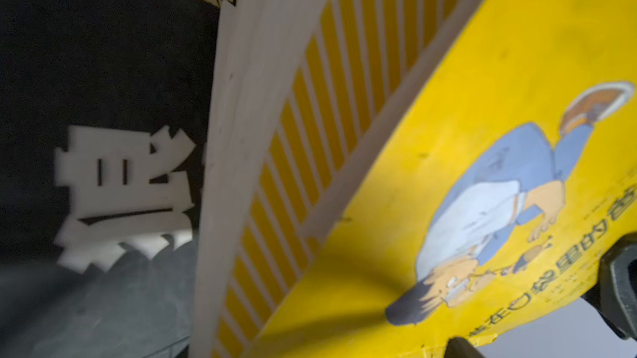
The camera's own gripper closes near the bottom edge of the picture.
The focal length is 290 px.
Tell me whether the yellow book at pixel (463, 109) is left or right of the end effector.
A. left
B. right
B
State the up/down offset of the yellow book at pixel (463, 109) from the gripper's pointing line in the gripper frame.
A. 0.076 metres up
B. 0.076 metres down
A
